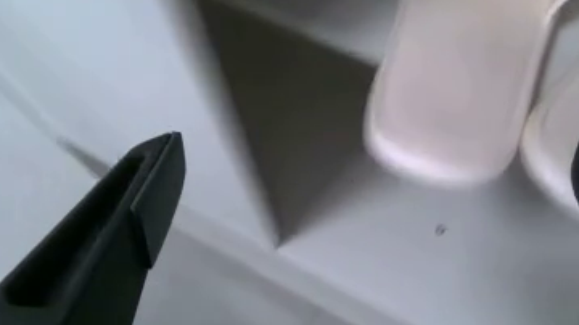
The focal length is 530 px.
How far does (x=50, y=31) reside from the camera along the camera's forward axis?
0.29m

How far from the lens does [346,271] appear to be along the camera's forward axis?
0.47 metres

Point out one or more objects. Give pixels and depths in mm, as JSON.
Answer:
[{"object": "white slippers", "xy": [488, 24], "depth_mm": 274}]

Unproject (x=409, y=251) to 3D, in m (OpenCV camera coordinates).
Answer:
(0.110, 0.081, 0.468)

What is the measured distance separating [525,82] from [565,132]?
0.03m

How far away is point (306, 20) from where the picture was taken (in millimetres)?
301

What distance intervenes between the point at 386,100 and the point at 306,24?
74 mm

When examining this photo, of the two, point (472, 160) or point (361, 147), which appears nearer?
point (472, 160)

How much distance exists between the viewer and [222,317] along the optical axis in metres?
0.62

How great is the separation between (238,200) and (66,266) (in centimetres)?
29.0

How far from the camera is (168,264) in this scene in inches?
25.91

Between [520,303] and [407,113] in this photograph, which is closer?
[407,113]

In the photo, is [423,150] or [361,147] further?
[361,147]

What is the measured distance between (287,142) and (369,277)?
15.9 centimetres

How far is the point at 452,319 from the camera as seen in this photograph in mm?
440

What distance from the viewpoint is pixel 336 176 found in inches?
20.04

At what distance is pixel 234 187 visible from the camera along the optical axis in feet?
1.17

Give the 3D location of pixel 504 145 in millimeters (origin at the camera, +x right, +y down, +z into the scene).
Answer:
(101, -8, 238)
